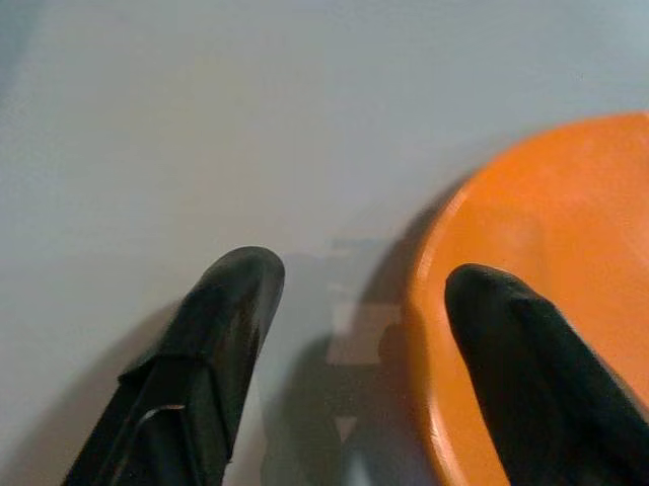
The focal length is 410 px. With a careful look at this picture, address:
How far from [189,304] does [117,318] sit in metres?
0.057

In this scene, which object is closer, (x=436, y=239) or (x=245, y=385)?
(x=245, y=385)

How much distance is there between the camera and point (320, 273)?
5.30 inches

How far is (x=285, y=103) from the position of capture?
16.3cm

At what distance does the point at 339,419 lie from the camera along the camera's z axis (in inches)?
4.58

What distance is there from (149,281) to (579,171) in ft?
0.534

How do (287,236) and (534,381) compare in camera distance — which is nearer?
(534,381)

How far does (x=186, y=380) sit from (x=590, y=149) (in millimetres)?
172

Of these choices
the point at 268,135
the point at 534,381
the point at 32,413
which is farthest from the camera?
the point at 268,135

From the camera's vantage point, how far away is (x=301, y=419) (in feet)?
0.376

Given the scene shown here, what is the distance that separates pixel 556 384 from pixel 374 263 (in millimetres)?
80

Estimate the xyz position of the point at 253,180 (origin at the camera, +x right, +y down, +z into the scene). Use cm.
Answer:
(-2.6, -2.1, 14.3)

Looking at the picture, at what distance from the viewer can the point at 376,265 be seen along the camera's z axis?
0.138 metres

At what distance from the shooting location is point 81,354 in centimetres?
11.2

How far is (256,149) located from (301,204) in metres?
0.028

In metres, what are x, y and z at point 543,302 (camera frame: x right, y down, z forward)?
(0.039, 0.011, 0.075)

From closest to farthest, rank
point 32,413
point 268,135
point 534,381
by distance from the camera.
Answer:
point 534,381 < point 32,413 < point 268,135

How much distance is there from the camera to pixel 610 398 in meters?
0.060

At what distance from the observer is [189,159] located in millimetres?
142

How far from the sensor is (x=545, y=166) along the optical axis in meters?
0.159

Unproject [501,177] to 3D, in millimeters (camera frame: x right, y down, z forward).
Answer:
(63, -23, 151)

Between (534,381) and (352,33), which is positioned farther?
(352,33)

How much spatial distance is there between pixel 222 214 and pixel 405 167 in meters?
0.070
